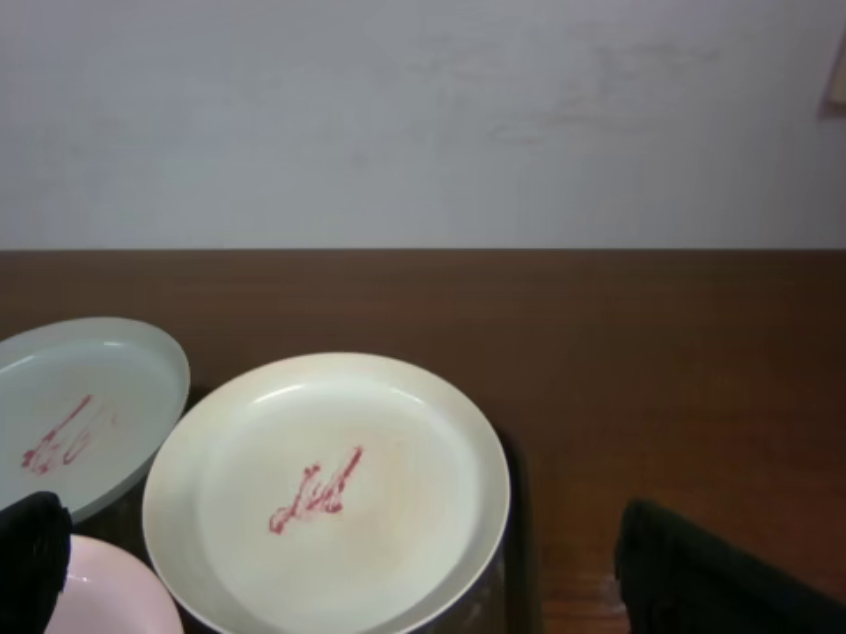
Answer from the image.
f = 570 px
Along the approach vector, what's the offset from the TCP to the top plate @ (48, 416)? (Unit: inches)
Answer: 9.7 in.
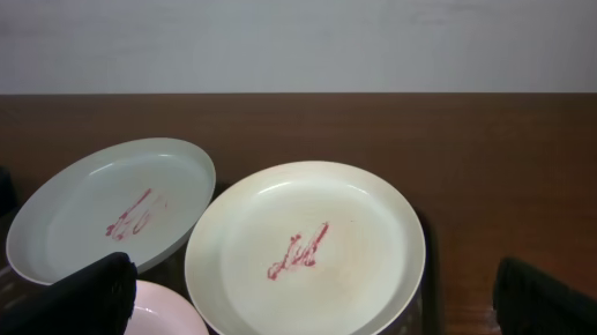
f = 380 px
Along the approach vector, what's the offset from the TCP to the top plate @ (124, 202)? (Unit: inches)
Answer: 9.7 in.
